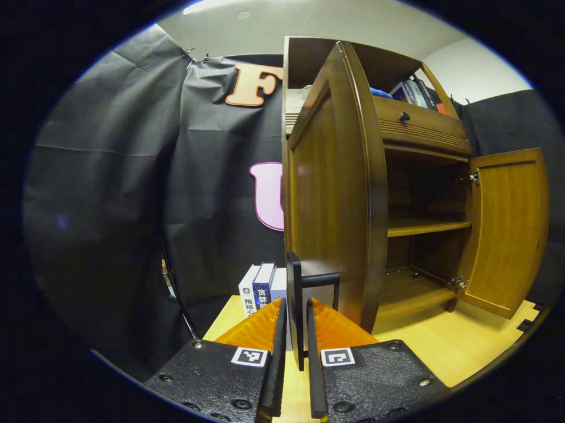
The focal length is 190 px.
Prompt: What's the spatial distance between the spot at <160, 267> and the spot at <213, 277>?
A. 5.0 inches B. 8.3 inches
Response: B

Prompt: Between the spot at <278, 105> and the spot at <346, 162>, which is at greater depth?
A. the spot at <346, 162> B. the spot at <278, 105>
Response: B

Prompt: camera to the spot at <371, 194> longer than camera to the spot at <160, 267>?
A. No B. Yes
Response: A

Prompt: What's the range from the camera to the spot at <213, 277>?
A. 59.3 inches B. 24.4 inches C. 92.3 inches D. 38.1 inches
Response: B

Prompt: Checking: how far is the spot at <233, 108> from my camera right now?
A. 25.9 inches B. 95.3 inches C. 49.7 inches
Response: A

Prompt: Estimate the camera's range to the spot at <358, 119>.
A. 3.9 inches B. 2.7 inches
Response: A

